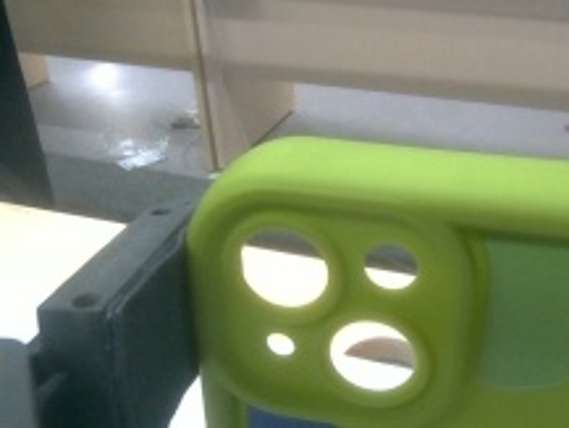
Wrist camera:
Is the spot at (190, 298) farther from the camera than the spot at (114, 200)?
Answer:
no
Is the spot at (460, 389) farther from the camera than the spot at (536, 24)?
Answer:
no
Work out how far the spot at (481, 187) is from the camera's viewpoint. Roughly is fine.
Answer:
72 mm
What is the distance between the camera and the spot at (515, 258)? Roughly is fine.
Answer:
73 mm
